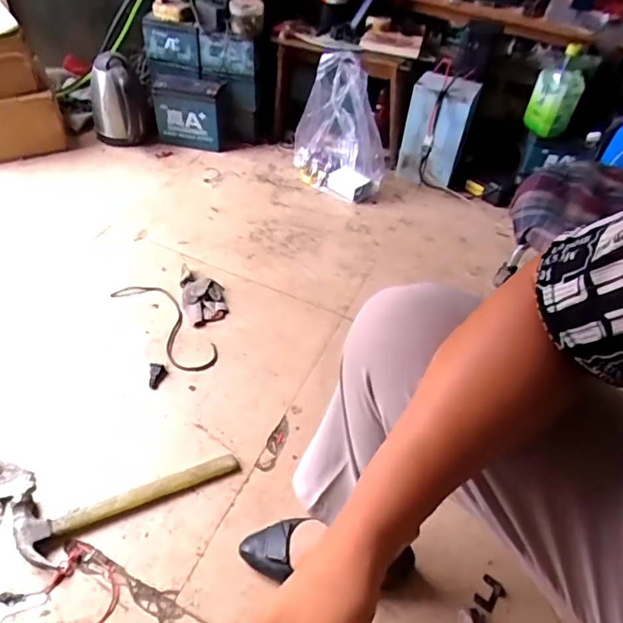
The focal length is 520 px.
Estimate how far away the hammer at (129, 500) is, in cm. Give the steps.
Edges: (0, 477), (240, 467)
Actual span parallel to the image plane ≈ 36.0 cm
Apparent span = √((240 − 0)² + (477 − 467)²) = 240 px
Depth = focal length × actual span ÷ apparent span = 520 × 36.0 ÷ 240 = 78.0 cm
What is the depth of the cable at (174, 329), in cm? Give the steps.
Edges: (132, 286), (208, 369)
Actual span parallel to the image plane ≈ 22.6 cm
Apparent span = √((208 − 132)² + (369 − 286)²) = 113 px
Depth = focal length × actual span ÷ apparent span = 520 × 22.6 ÷ 113 = 104.0 cm
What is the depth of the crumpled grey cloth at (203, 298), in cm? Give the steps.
Edges: (191, 270), (192, 326)
Actual span parallel to the image plane ≈ 11.7 cm
Apparent span = √((192 − 191)² + (326 − 270)²) = 56 px
Depth = focal length × actual span ÷ apparent span = 520 × 11.7 ÷ 56 = 108.6 cm
